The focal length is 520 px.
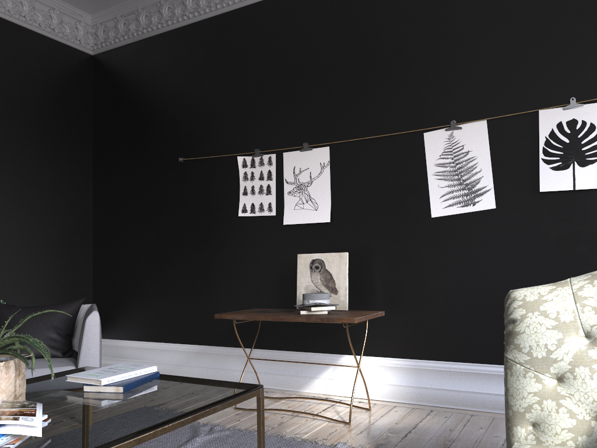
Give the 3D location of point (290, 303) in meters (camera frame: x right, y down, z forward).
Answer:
(-0.07, 0.60, 4.50)

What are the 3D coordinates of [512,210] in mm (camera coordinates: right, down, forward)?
(1511, -166, 3656)

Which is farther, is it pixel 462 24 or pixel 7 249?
pixel 7 249

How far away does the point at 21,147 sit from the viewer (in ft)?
16.7

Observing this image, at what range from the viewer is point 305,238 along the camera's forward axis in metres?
4.46

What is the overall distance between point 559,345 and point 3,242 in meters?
4.83

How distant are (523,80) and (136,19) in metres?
4.00

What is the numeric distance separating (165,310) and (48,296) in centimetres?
122

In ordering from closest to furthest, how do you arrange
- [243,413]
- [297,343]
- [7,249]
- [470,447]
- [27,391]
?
[27,391] → [470,447] → [243,413] → [297,343] → [7,249]

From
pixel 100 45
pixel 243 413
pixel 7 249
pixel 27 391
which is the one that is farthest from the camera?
pixel 100 45

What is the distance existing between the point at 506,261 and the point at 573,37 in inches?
62.4

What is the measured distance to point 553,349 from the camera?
1.82 metres

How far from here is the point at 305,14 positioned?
4.55 m

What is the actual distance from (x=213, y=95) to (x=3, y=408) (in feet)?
13.1

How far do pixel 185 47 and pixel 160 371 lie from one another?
10.7 ft

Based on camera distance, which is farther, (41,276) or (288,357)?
(41,276)

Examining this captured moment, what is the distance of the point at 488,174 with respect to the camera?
3.74 meters

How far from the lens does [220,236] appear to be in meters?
4.90

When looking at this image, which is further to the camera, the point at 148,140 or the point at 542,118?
the point at 148,140

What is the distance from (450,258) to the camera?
12.6 feet

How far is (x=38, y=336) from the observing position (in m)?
3.49

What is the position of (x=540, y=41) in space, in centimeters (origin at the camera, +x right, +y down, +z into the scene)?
(169, -135, 361)

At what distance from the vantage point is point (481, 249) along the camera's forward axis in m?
3.74
